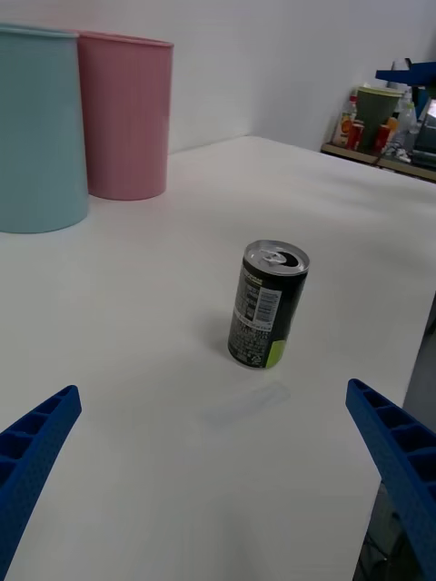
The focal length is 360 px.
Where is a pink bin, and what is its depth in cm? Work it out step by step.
Position in the image: (124, 93)
Edge pixels: (118, 198), (126, 36)
Span in the image = sqrt((126 - 118)**2 + (198 - 36)**2) = 162 px
Real span ~ 22.2 cm
Distance = focal length * real span / span in the image = 360 * 22.2 / 162 = 49.3 cm
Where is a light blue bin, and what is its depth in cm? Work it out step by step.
Position in the image: (43, 170)
Edge pixels: (44, 29), (44, 231)
Span in the image = 231 - 29 = 202 px
Real span ~ 22.4 cm
Distance = focal length * real span / span in the image = 360 * 22.4 / 202 = 39.9 cm
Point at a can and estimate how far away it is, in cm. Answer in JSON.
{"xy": [270, 287], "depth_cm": 26.8}
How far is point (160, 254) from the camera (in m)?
0.47
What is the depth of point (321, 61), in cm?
124.9
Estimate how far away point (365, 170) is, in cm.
91.1
